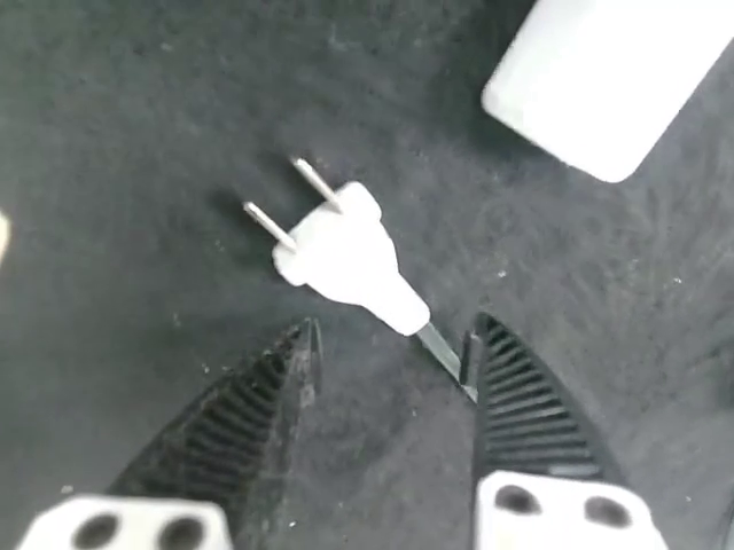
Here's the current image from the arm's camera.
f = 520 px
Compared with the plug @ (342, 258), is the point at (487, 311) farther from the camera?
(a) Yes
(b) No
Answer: (a)
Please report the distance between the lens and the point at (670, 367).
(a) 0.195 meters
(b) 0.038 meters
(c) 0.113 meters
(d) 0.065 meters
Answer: (a)
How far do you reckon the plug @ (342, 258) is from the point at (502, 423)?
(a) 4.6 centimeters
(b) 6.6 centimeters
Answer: (a)
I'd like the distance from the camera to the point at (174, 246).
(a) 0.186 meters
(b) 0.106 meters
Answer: (b)
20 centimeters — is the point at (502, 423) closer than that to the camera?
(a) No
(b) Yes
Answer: (b)
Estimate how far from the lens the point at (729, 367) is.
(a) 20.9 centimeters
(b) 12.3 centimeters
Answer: (a)
